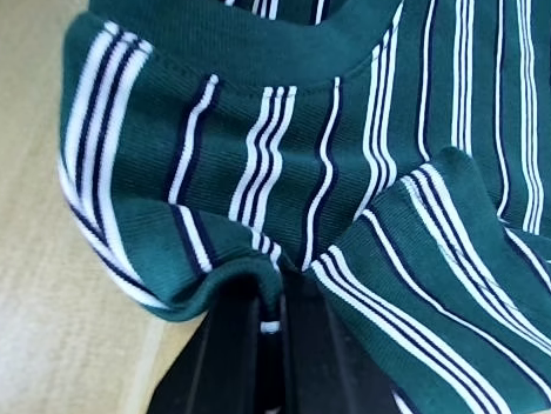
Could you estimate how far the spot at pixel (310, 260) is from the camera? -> Around 101mm.
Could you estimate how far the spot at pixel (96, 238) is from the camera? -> Around 83mm.
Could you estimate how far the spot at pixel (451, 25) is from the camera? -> Around 147mm.
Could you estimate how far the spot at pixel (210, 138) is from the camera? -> Around 94mm.
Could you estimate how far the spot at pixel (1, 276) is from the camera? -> Around 82mm.
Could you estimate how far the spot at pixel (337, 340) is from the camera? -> Around 65mm.
